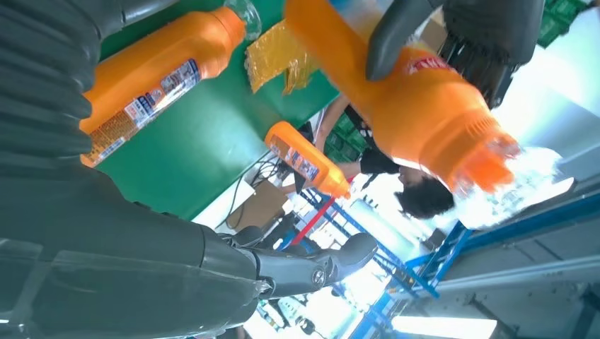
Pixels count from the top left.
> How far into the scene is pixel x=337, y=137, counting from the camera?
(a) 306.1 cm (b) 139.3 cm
a
